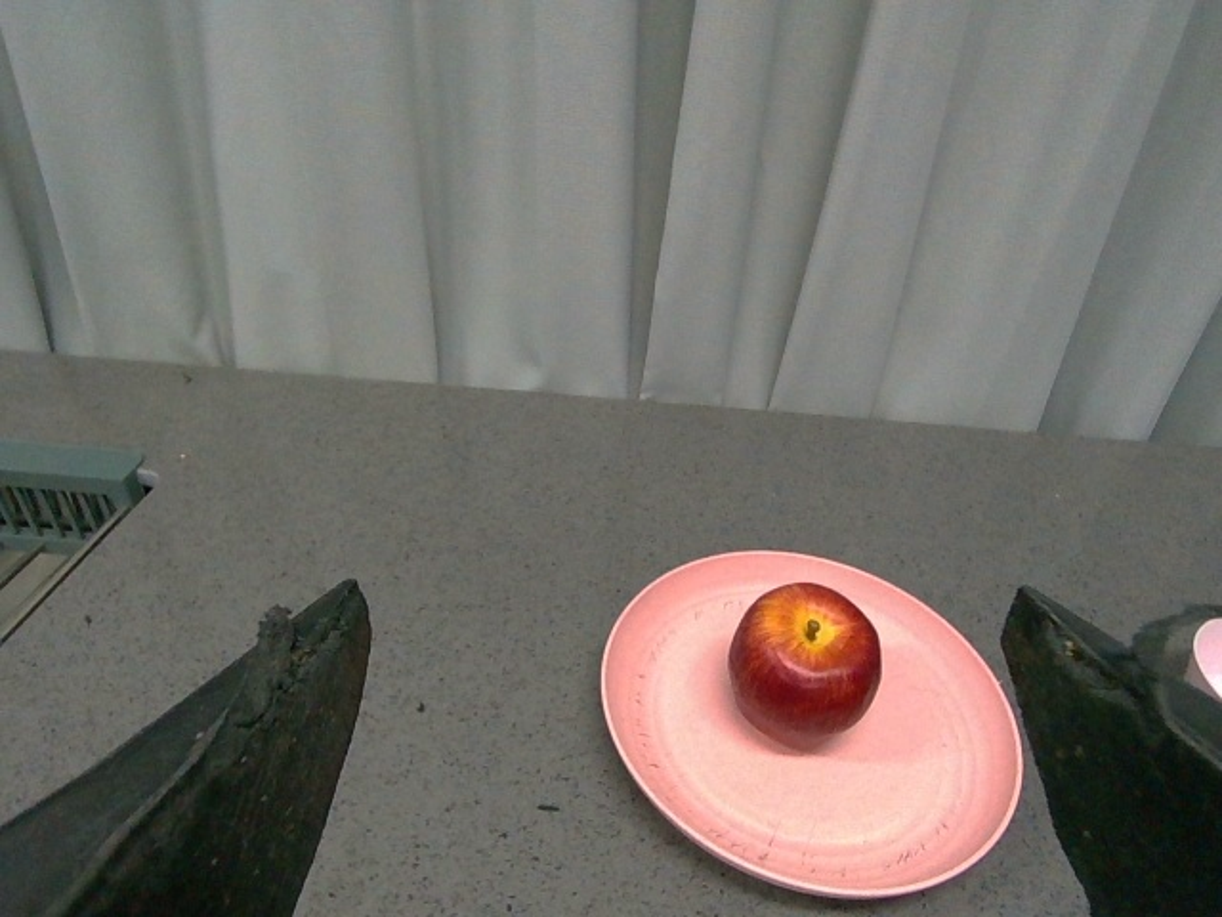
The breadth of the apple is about 8 cm.
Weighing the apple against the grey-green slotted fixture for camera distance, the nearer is the apple.
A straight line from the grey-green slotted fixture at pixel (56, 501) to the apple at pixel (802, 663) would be 60 cm long.
